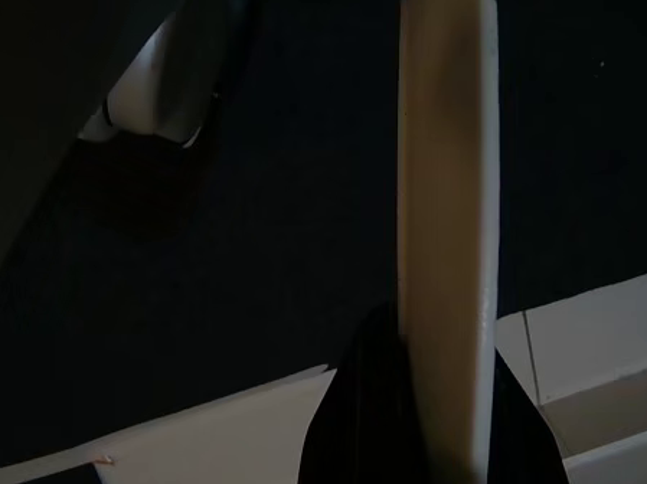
The point at x=581, y=46 or the point at x=466, y=177, which one's closer?
point at x=466, y=177
the point at x=248, y=104 further than 42cm from cam
Yes
How far away does the point at x=69, y=395 sit from the point where this was shot, in centimeters? Digits only.
66.6
